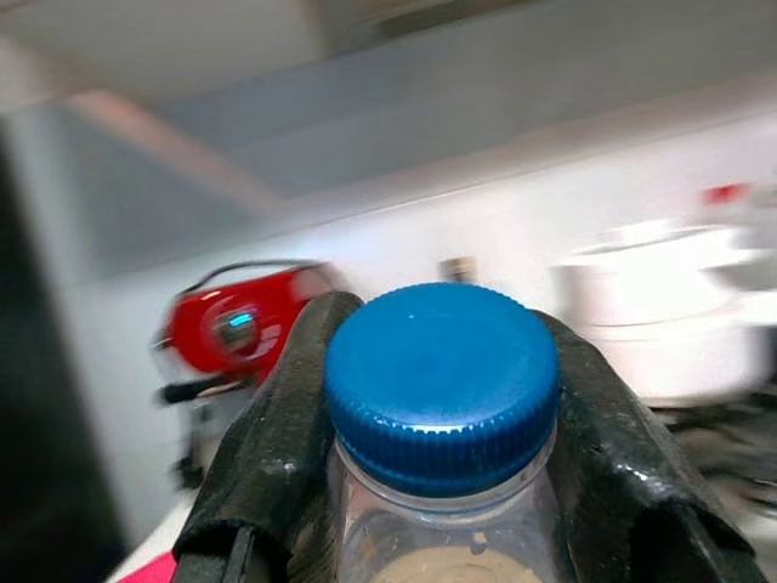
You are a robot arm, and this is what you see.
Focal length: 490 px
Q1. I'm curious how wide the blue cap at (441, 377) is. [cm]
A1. 3

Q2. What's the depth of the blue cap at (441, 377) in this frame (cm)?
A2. 6

